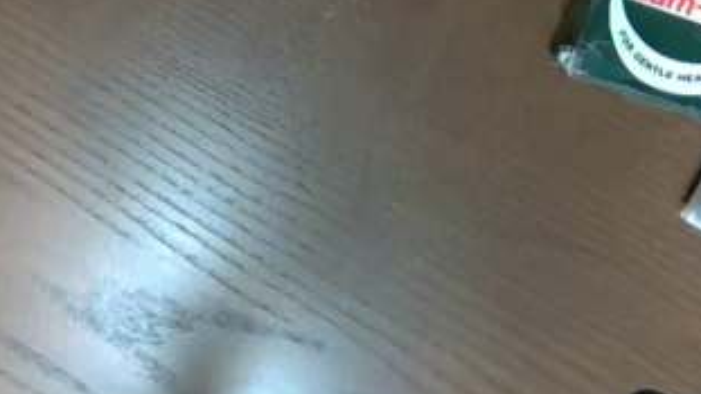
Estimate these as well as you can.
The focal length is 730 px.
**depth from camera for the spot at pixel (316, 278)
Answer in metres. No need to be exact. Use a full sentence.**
Measured from the camera, the spot at pixel (316, 278) is 0.30 meters away.

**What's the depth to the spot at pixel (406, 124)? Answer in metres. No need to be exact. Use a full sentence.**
The spot at pixel (406, 124) appears at a camera distance of 0.28 meters.

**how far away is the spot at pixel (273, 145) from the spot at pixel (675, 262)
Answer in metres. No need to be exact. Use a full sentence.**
The distance from the spot at pixel (675, 262) to the spot at pixel (273, 145) is 0.16 meters.

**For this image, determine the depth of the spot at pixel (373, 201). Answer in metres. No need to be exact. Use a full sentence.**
By my estimate, the spot at pixel (373, 201) is 0.29 meters from the camera.

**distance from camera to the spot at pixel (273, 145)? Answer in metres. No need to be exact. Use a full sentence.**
Along the camera's viewing axis, the spot at pixel (273, 145) is 0.28 meters out.

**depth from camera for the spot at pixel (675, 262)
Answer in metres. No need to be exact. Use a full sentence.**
The z-distance from the camera to the spot at pixel (675, 262) is 0.29 meters.

